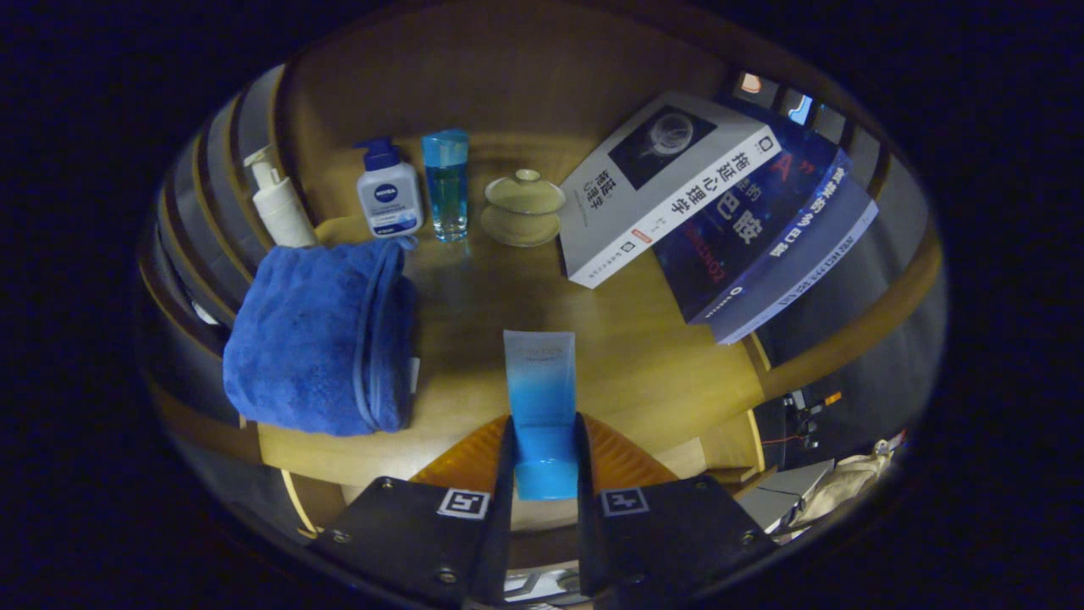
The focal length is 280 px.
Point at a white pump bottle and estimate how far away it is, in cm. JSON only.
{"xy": [387, 194], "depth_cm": 21.6}
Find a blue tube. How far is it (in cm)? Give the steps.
Position in the image: (539, 397)
Edges: (511, 416), (576, 414)
Span in the image = √((576 - 511)² + (416 - 414)²) = 65 px
True span ≈ 3.5 cm
Distance from the camera = focal length × true span / span in the image = 280 × 3.5 / 65 = 15.1 cm
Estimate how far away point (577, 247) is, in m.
0.261
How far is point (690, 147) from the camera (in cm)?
15.7
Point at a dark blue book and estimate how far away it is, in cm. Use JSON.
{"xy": [766, 245], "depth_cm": 16.3}
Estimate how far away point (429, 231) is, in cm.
29.2
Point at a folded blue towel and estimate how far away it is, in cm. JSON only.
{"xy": [317, 339], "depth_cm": 13.8}
